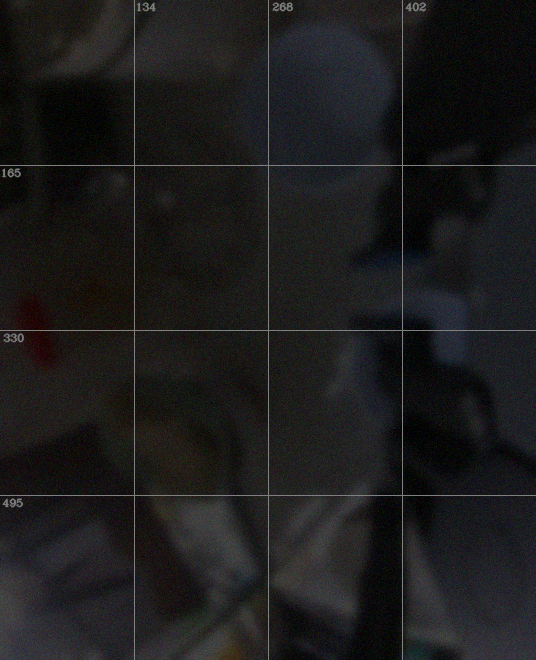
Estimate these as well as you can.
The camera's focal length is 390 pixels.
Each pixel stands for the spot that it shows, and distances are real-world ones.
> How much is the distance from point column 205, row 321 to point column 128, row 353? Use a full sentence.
The distance separating point column 205, row 321 and point column 128, row 353 is roughly 0.10m.
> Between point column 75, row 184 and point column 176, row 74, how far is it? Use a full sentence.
Measured in 3D, the distance from point column 176, row 74 to point column 75, row 184 is 0.17m.
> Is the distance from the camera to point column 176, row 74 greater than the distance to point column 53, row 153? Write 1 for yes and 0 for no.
0
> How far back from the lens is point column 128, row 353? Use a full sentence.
Along the camera's viewing axis, point column 128, row 353 is 0.40m out.
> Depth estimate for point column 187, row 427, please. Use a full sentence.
Judging by eye, point column 187, row 427 is 0.34m from the camera.
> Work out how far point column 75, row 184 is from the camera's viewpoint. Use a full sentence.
Judging by eye, point column 75, row 184 is 0.36m from the camera.
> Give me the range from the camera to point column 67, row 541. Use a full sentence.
The distance from the camera to point column 67, row 541 is 0.35m.
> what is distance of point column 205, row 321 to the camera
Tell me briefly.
The depth of point column 205, row 321 is 0.45m.
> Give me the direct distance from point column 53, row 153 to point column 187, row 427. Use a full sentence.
Point column 53, row 153 and point column 187, row 427 sit about 0.34m from each other.
